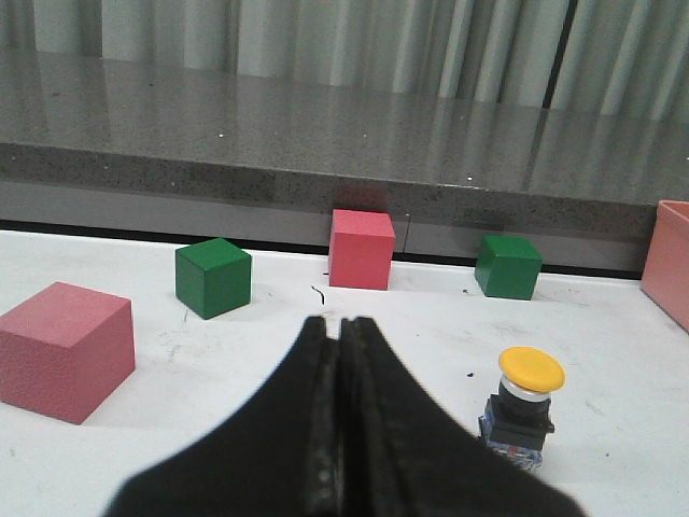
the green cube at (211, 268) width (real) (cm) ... 6.4
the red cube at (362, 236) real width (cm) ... 6.2
